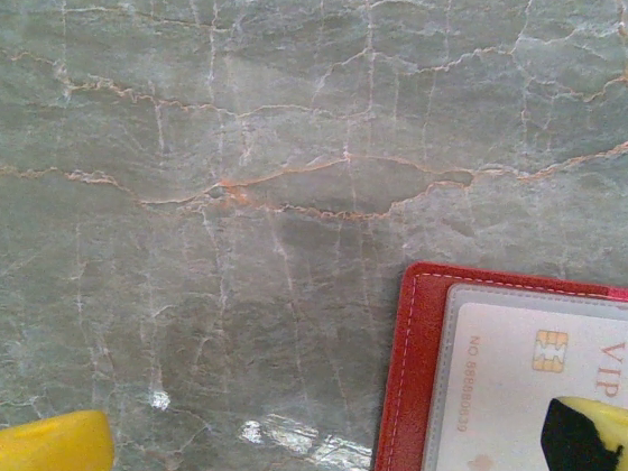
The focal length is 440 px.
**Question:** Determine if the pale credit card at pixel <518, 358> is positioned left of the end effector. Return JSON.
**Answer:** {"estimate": false}

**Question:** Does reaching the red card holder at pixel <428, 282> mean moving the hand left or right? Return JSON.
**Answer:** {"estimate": "right"}

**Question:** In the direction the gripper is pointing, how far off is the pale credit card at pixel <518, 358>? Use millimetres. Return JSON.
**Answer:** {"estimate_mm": 28}

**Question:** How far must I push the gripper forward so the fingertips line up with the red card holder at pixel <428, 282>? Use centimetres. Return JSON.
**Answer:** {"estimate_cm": 4}

